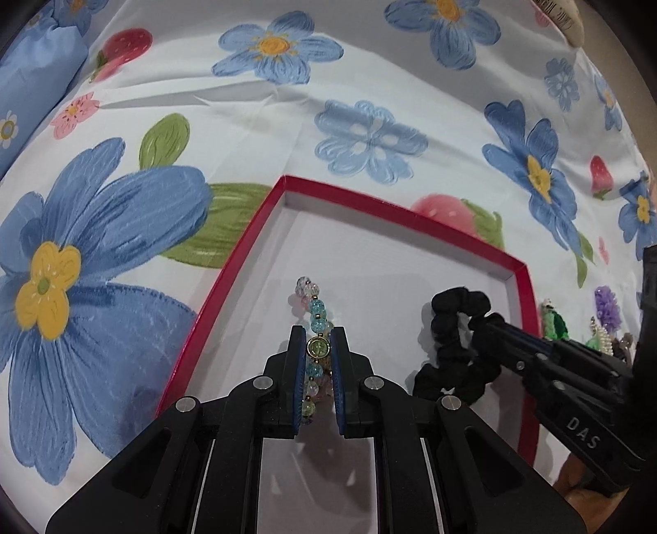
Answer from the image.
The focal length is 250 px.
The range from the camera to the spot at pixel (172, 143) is 17.2 centimeters.
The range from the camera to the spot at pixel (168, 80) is 18.6 centimeters.
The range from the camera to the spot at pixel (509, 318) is 16.0 centimeters.
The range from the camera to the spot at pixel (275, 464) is 9.8 centimeters.
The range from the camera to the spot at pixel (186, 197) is 15.4 centimeters.
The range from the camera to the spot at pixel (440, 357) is 12.1 centimeters.
